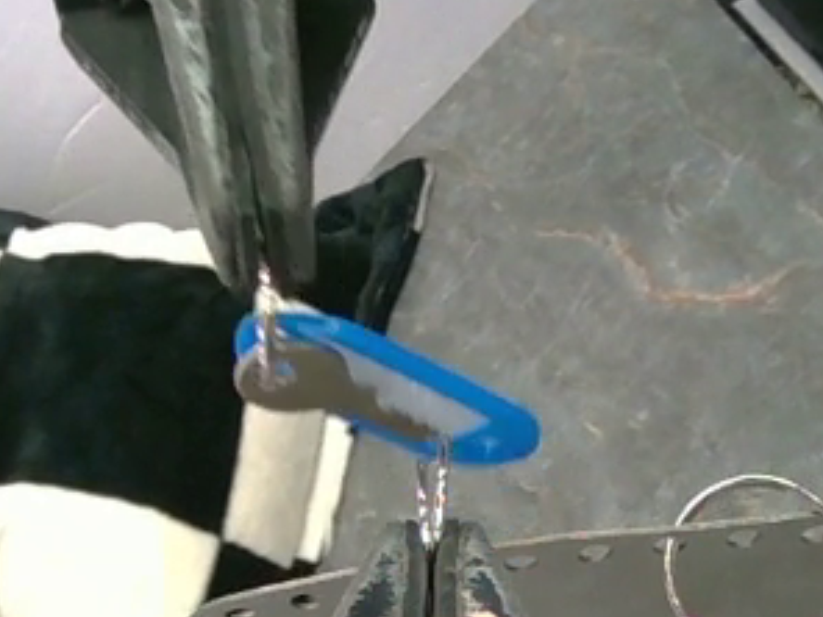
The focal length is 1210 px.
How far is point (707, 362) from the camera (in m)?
0.554
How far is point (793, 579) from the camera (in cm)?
16.9
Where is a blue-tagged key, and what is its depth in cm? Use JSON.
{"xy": [337, 368], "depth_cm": 15.1}
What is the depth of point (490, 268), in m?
0.704
